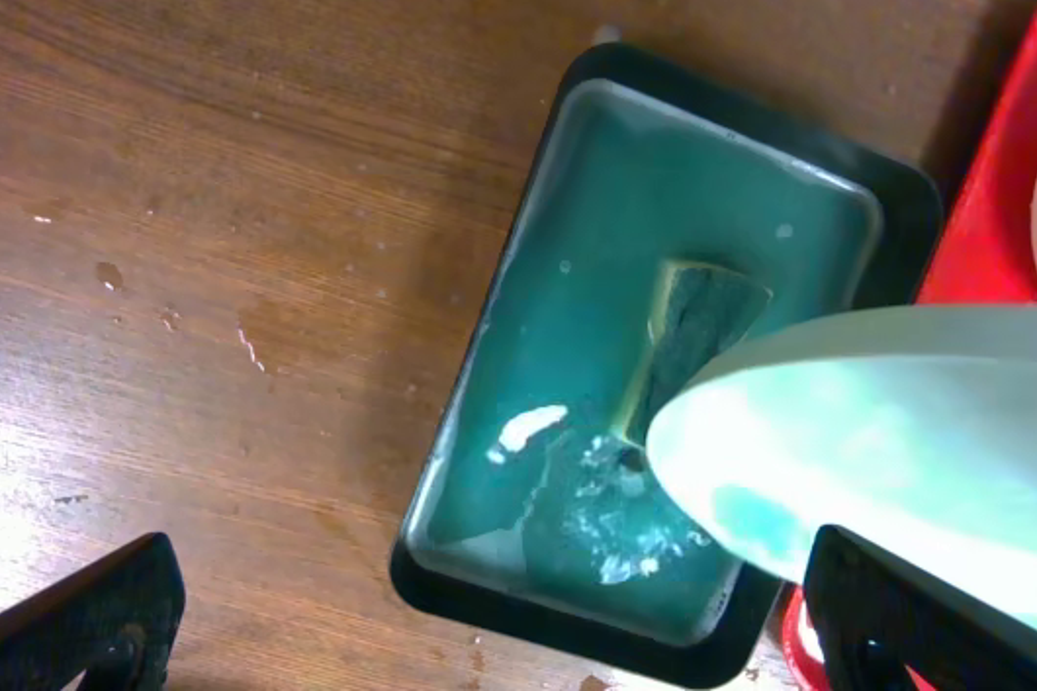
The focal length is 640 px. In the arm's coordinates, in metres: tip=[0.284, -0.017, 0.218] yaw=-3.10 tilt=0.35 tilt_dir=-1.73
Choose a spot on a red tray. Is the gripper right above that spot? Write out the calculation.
Red tray: pixel (981, 271)
Going straight down, the gripper lands at: (464, 355)
Error right in the image: about 0.275 m
Error up in the image: about 0.047 m
Image right, in the arm's axes = (cos(yaw), sin(yaw)) = (cos(-3.10), sin(-3.10)) = (-0.999, -0.042)
Image up, in the arm's axes = (-sin(yaw), cos(yaw)) = (0.042, -0.999)
Move = error right * image right + error up * image up = 0.275 * (-0.999, -0.042) + 0.047 * (0.042, -0.999) = (-0.273, -0.059) m
Target = tip + move = (0.284, -0.017) + (-0.273, -0.059) = (0.011, -0.076) m
Distance to move = sqrt((-0.273)^2 + (-0.059)^2) = 0.279 m
Lined up (within 0.02 m)? 0.279 >= 0.02, so no
